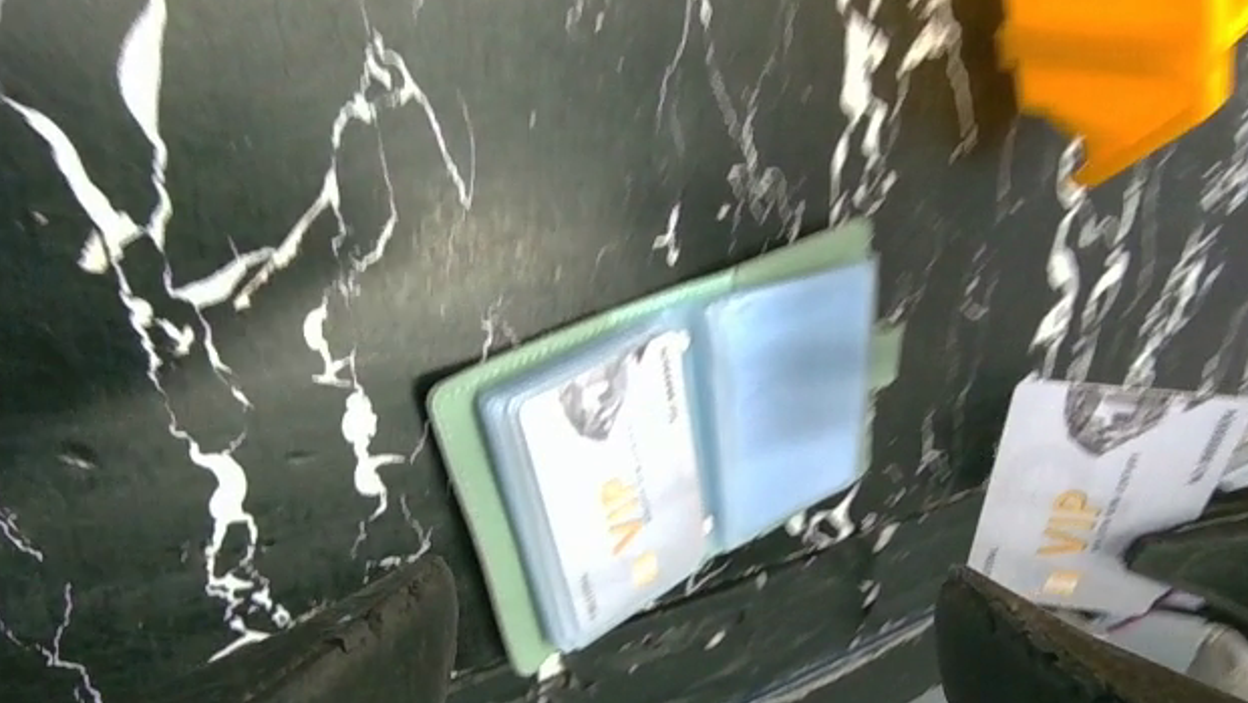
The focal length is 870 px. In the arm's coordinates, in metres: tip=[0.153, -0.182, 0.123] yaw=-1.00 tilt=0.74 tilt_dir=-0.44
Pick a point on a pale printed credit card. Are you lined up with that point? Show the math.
Pale printed credit card: pixel (606, 424)
Where the gripper would land if it went straight down: (437, 360)
Gap right in the image ≈ 0.041 m
Gap up in the image ≈ -0.026 m
Image right, in the arm's axes = (cos(yaw), sin(yaw)) = (cos(-1.00), sin(-1.00)) = (0.540, -0.841)
Image up, in the arm's axes = (-sin(yaw), cos(yaw)) = (0.841, 0.540)
Move = gap right × image right + gap up × image up = 0.041 × (0.540, -0.841) + (-0.026) × (0.841, 0.540) = (0.000, -0.049) m
Target = tip + move = (0.153, -0.182) + (0.000, -0.049) = (0.153, -0.231) m
Distance to move = √(0.000² + (-0.049)²) = 0.049 m
Lined up (within 0.02 m)? 0.049 ≥ 0.02, so no
